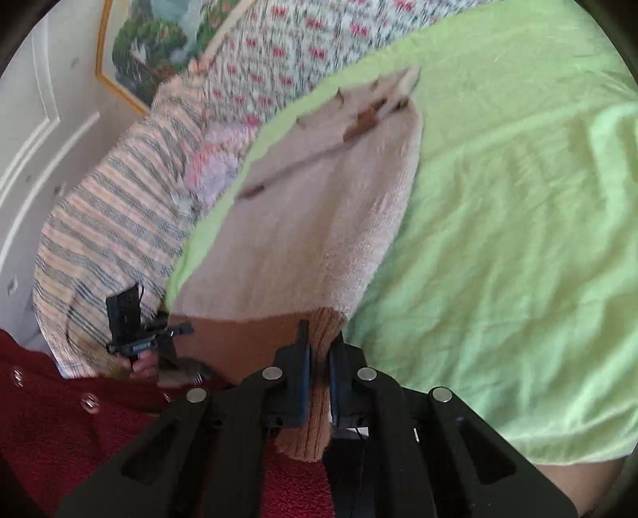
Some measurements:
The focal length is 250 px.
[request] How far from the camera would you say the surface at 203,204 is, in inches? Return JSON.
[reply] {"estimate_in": 33.0}
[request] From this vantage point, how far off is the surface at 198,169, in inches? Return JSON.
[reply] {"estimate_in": 31.7}
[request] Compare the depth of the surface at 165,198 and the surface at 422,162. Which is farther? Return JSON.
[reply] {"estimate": "surface at 165,198"}
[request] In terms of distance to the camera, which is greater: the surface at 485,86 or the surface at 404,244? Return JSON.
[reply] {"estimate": "surface at 485,86"}
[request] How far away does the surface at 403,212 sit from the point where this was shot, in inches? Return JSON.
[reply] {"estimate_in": 5.6}
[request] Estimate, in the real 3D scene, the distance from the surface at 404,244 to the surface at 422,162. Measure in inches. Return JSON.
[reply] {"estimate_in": 3.0}
